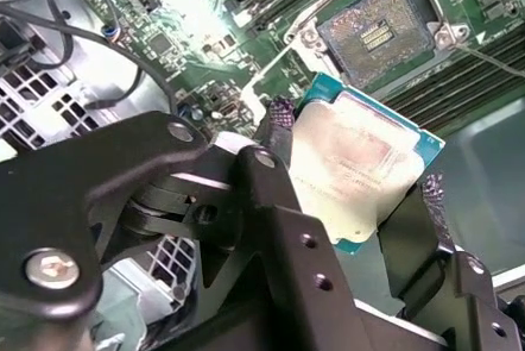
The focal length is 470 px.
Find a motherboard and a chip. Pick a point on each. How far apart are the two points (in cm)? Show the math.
Motherboard: pixel (448, 18), depth ~ 29.4 cm
Chip: pixel (379, 33), depth ~ 29.9 cm
Difference in the image plane ~ 4.3 cm
Depth difference = 29.9 - 29.4 = 0.5 cm
Straight-line distance = sqrt(difference in the image plane**2 + depth difference**2) = sqrt(4.3**2 + 0.5**2) = 4.3 cm
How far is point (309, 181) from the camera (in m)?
0.148
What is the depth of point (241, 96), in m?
0.329
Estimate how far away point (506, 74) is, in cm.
31.2
